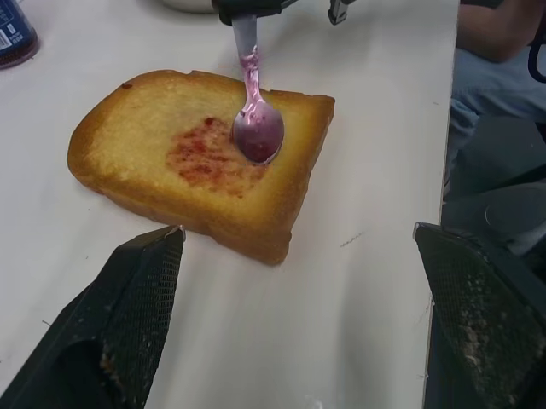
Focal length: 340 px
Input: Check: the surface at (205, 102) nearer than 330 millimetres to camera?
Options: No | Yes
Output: Yes
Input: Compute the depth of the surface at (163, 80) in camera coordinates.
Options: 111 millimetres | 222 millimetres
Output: 222 millimetres
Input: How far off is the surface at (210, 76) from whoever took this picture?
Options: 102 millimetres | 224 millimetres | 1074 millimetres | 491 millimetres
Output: 224 millimetres
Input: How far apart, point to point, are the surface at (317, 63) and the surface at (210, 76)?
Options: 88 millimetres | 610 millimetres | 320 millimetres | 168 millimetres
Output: 88 millimetres
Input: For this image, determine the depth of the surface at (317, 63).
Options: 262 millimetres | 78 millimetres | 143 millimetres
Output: 262 millimetres
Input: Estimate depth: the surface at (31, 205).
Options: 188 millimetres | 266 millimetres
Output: 188 millimetres
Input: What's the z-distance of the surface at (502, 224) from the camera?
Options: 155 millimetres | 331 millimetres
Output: 331 millimetres
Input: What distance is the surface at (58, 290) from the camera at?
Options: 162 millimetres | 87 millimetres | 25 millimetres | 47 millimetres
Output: 162 millimetres
